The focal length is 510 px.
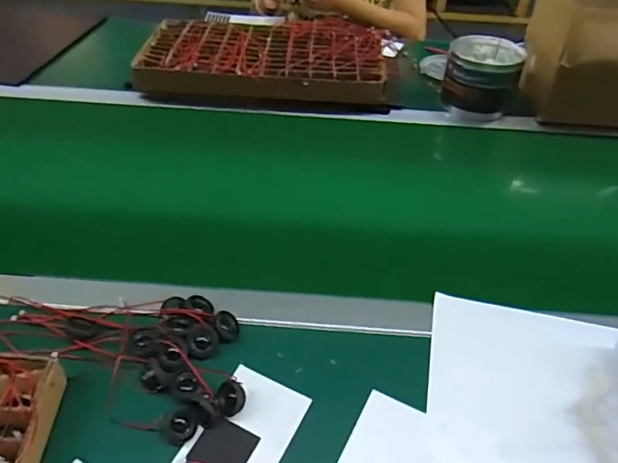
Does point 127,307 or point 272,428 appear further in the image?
point 127,307

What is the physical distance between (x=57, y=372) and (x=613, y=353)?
0.53 m

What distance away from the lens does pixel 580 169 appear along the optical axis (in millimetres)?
1314

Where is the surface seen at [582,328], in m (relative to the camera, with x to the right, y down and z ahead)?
(0.275, 0.098, 0.516)

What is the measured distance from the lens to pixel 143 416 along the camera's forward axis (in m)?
0.48

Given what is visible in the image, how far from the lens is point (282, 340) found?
0.54 meters

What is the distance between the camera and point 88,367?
512mm

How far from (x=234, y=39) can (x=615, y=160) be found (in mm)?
960

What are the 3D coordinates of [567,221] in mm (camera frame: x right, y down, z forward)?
(713, -27, 1410)

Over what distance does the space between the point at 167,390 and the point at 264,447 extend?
0.11 metres

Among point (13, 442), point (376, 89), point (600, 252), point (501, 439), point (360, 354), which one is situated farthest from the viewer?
point (600, 252)

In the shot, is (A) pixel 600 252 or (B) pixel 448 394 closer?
(B) pixel 448 394

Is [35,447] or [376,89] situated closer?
[35,447]

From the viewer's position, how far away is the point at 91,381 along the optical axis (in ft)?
1.66

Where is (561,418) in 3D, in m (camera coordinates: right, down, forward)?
(0.233, 0.173, 0.474)

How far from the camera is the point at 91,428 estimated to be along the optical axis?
476 millimetres

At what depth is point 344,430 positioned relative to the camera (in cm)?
47.4

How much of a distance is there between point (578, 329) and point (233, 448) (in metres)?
0.36

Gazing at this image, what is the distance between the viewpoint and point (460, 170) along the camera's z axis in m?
1.32

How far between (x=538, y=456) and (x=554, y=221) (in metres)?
1.11

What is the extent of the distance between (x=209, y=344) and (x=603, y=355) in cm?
38.9

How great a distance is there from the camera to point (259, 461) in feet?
1.47

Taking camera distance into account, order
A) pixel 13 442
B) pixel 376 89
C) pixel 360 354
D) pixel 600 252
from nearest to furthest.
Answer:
pixel 13 442 → pixel 360 354 → pixel 376 89 → pixel 600 252
